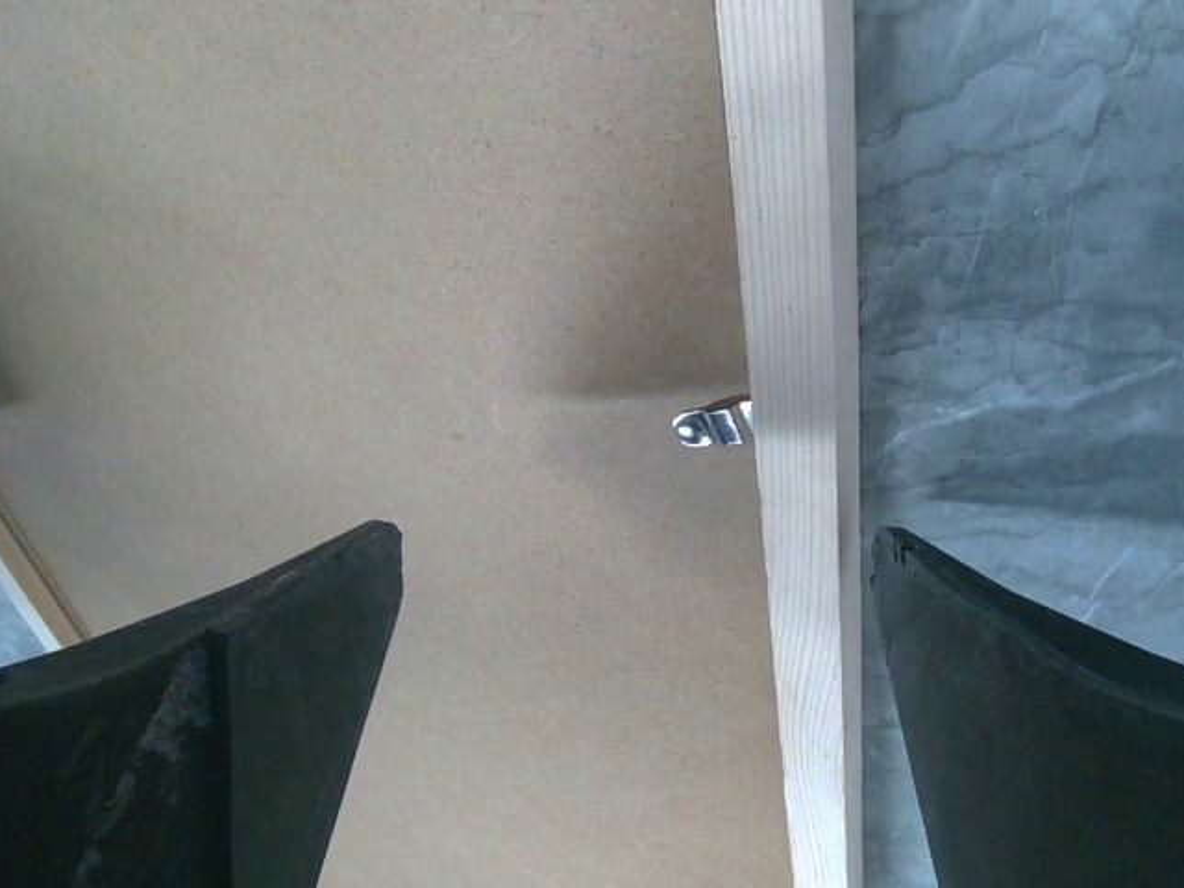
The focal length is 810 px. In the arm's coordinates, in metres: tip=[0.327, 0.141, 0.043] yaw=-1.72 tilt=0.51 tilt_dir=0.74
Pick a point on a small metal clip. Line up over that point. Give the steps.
Small metal clip: pixel (705, 426)
Where the gripper would land: (695, 458)
Gap right in the image ≈ 0.003 m
Gap up in the image ≈ 0.009 m
Image right, in the arm's axes = (cos(yaw), sin(yaw)) = (cos(-1.72), sin(-1.72)) = (-0.149, -0.989)
Image up, in the arm's axes = (-sin(yaw), cos(yaw)) = (0.989, -0.149)
Move = gap right × image right + gap up × image up = 0.003 × (-0.149, -0.989) + 0.009 × (0.989, -0.149) = (0.008, -0.004) m
New position = tip + move = (0.327, 0.141) + (0.008, -0.004) = (0.335, 0.137) m
Distance to move = √(0.008² + (-0.004)²) = 0.009 m
Lined up already (within 0.02 m)? 0.009 < 0.02, so yes
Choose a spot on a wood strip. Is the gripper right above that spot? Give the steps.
Wood strip: pixel (789, 63)
Where the gripper would land: (695, 458)
Gap right in the image ≈ 0.016 m
Gap up in the image ≈ 0.079 m
Image right, in the arm's axes = (cos(yaw), sin(yaw)) = (cos(-1.72), sin(-1.72)) = (-0.149, -0.989)
Image up, in the arm's axes = (-sin(yaw), cos(yaw)) = (0.989, -0.149)
Move = gap right × image right + gap up × image up = 0.016 × (-0.149, -0.989) + 0.079 × (0.989, -0.149) = (0.076, -0.028) m
New position = tip + move = (0.327, 0.141) + (0.076, -0.028) = (0.403, 0.113) m
Distance to move = √(0.076² + (-0.028)²) = 0.081 m
Lined up (within 0.02 m)? 0.081 ≥ 0.02, so no
